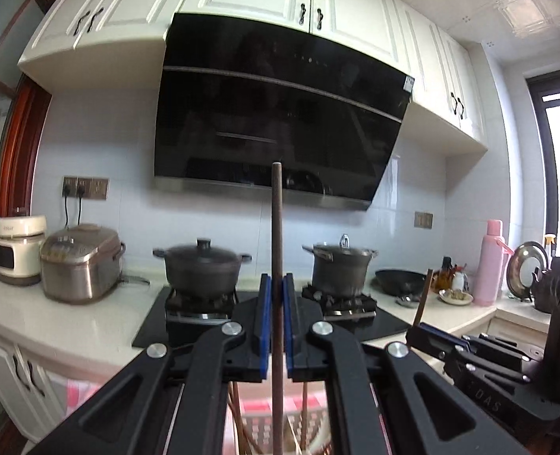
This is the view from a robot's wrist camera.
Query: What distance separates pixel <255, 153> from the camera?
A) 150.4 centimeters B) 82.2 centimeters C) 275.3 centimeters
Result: B
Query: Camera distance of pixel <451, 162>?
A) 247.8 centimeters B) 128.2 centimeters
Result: B
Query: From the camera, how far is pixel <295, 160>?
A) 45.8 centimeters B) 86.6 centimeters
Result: B
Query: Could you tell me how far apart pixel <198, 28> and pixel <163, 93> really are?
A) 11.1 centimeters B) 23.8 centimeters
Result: B
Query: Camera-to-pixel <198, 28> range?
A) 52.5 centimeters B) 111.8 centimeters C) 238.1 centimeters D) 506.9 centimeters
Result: A
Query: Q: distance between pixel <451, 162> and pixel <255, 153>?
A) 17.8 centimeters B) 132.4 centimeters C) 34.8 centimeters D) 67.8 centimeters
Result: B
